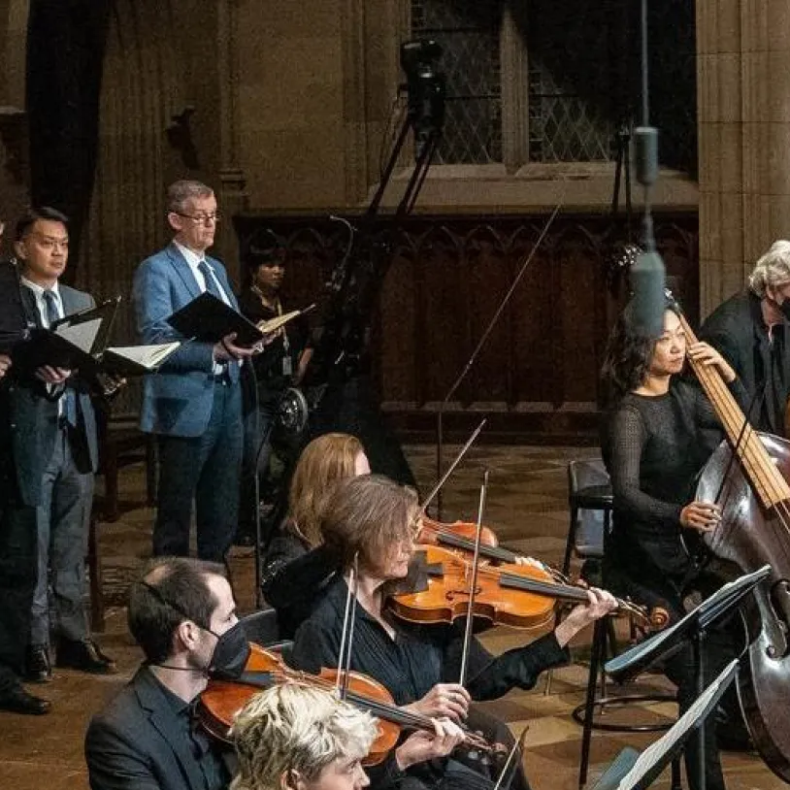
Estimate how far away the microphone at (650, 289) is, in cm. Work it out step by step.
Opposite edges: (652, 249), (644, 339)
Actual size across the view ≈ 14.0 cm
Size in pixels = √((652 - 644)² + (339 - 249)²) = 90 px
Focal length ≈ 2580 px
Depth = focal length × actual size / size in pixels = 2580 × 14.0 / 90 = 401.3 cm
